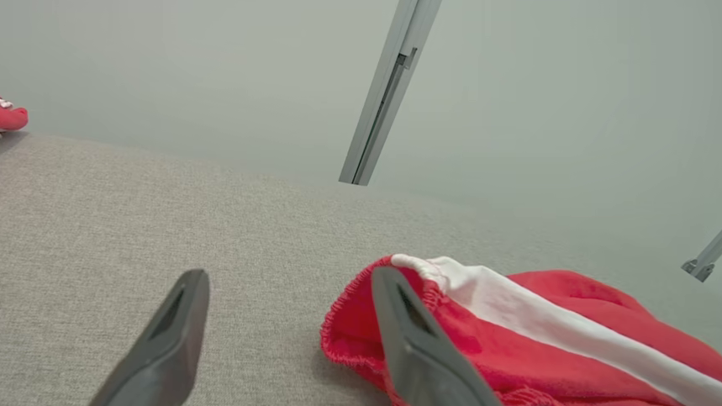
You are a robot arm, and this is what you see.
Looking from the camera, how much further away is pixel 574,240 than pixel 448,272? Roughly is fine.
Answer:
Roughly 36 centimetres farther from the camera.
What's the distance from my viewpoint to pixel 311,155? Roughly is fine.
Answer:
It's 78 centimetres away.
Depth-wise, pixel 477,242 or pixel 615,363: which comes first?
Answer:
Pretty sure it's pixel 615,363.
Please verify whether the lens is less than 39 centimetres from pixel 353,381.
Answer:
yes
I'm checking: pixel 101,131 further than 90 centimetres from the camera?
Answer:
no
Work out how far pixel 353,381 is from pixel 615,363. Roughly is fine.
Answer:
Straight line: 15 centimetres.
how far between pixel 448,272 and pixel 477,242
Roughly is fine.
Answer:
I'd say 25 centimetres.
